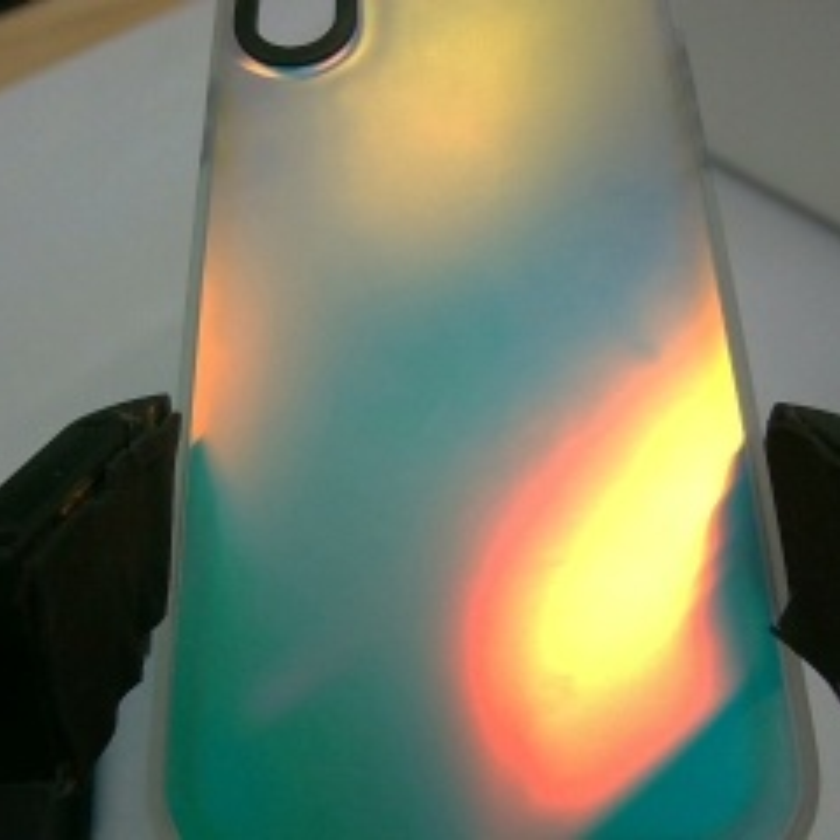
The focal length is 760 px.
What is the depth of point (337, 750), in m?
0.082
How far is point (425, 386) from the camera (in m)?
0.094
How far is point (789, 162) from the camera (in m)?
0.249
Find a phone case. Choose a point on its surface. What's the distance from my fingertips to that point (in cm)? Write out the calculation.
Where the fingertips would meet: pixel (460, 471), depth ≈ 11.4 cm
Phone case: pixel (481, 663), depth ≈ 8.4 cm
Forward = object depth − fingertip depth = 8.4 − 11.4 = -3.0 cm
Right of the fingertips ≈ 0.0 cm
Down from the fingertips ≈ 1.9 cm
Distance = √(forward² + right² + down²) = √((-3.0)² + 0.0² + 1.9²) = 3.6 cm
